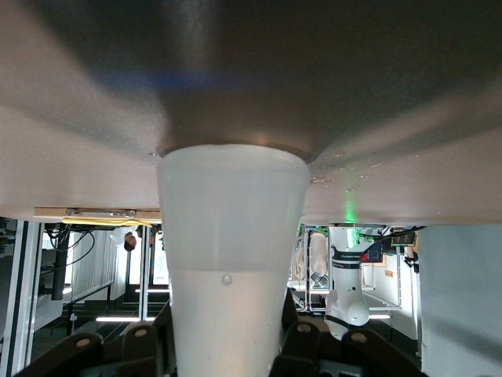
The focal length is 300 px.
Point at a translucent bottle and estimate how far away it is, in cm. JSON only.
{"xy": [231, 259], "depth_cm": 11.1}
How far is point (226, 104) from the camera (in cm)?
7.9
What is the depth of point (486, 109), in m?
0.080
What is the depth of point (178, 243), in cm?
11.8
